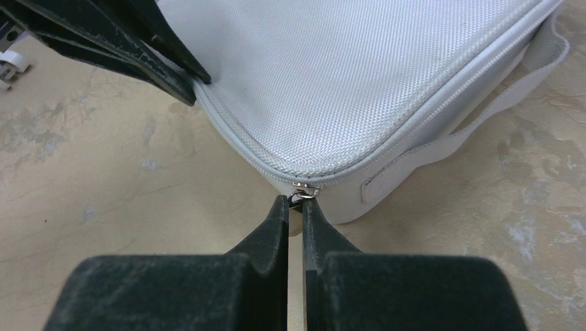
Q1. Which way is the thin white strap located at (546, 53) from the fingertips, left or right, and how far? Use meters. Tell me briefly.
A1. Probably 0.172 m right.

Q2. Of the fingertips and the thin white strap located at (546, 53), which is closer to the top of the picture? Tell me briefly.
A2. The thin white strap located at (546, 53) is nearer the top of the picture than the fingertips.

